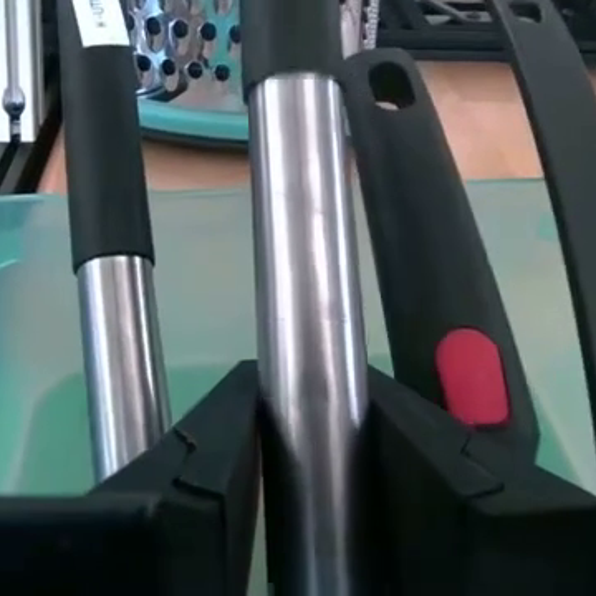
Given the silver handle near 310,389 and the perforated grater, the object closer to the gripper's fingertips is the silver handle.
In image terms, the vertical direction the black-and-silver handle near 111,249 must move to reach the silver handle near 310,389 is down.
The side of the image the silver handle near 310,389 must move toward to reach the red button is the right.
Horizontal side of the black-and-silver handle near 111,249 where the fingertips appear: right
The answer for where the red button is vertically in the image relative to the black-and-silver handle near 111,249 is down.
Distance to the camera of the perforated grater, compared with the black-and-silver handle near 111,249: farther.
